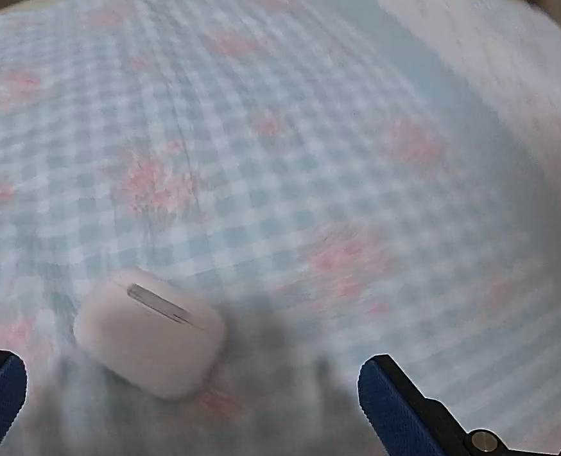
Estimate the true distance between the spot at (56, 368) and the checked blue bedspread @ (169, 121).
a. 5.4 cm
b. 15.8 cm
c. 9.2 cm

b

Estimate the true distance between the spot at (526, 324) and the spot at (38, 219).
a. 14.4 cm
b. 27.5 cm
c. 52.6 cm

b

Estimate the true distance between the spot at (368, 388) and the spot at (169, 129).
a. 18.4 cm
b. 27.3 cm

a

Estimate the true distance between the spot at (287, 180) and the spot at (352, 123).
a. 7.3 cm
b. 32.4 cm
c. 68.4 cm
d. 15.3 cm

a

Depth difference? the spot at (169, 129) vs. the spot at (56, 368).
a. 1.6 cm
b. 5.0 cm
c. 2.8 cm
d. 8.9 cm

d

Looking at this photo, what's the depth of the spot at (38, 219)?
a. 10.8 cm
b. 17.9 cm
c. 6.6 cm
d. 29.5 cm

b

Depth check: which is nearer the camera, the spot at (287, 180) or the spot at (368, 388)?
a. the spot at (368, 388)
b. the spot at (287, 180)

a

